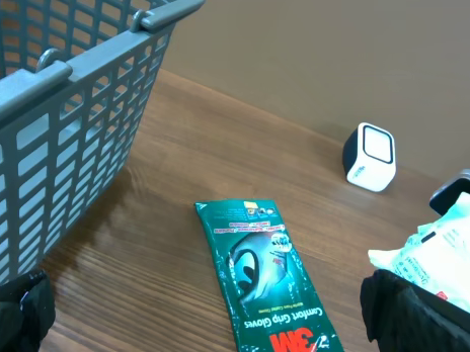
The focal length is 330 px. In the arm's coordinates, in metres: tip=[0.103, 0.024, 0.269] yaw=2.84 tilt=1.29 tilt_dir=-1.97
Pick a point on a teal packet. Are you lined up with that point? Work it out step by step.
Teal packet: pixel (280, 321)
Where the gripper would land if it went straight down: below the picture
Offset right in the picture: about 0.177 m
Offset up in the picture: about 0.118 m
Picture right, in the arm's axes = (cos(yaw), sin(yaw)) = (cos(2.84), sin(2.84)) = (-0.955, 0.297)
Picture up, in the arm's axes = (-sin(yaw), cos(yaw)) = (-0.297, -0.955)
Move = offset right * picture right + offset up * picture up = 0.177 * (-0.955, 0.297) + 0.118 * (-0.297, -0.955) = (-0.204, -0.060) m
Target = tip + move = (0.103, 0.024) + (-0.204, -0.060) = (-0.101, -0.036) m
Distance to move = sqrt((-0.204)^2 + (-0.060)^2) = 0.213 m
Lined up (within 0.02 m)? 0.213 >= 0.02, so no
